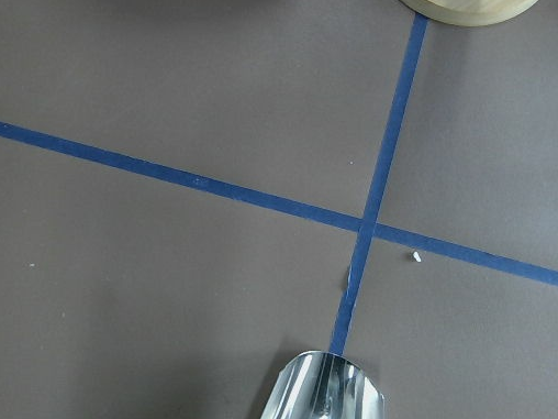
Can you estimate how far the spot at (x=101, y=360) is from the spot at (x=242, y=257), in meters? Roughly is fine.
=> About 0.12 meters, straight-line.
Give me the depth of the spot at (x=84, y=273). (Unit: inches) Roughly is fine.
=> Estimated at 14 inches.
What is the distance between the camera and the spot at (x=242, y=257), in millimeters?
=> About 350 millimeters from the camera.
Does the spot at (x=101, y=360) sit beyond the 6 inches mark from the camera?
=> yes
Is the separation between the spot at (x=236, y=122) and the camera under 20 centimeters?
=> no
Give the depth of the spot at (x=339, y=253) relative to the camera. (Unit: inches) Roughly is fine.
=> Approximately 14 inches.
